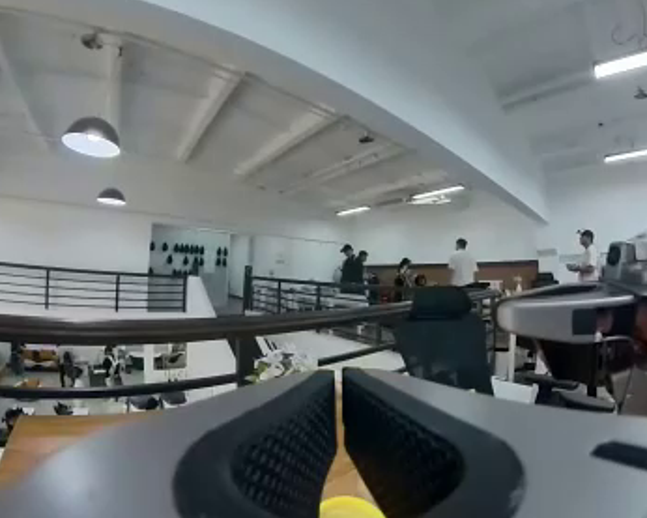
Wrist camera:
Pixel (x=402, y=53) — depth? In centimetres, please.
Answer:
171.9 centimetres
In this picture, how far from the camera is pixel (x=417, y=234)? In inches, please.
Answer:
255.2 inches
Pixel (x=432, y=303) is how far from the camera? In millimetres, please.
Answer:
1282 millimetres
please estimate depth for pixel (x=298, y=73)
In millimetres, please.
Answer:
1231 millimetres
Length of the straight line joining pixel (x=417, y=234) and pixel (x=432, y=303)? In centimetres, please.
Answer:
553.8 centimetres
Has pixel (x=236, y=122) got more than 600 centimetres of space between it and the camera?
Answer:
Nope
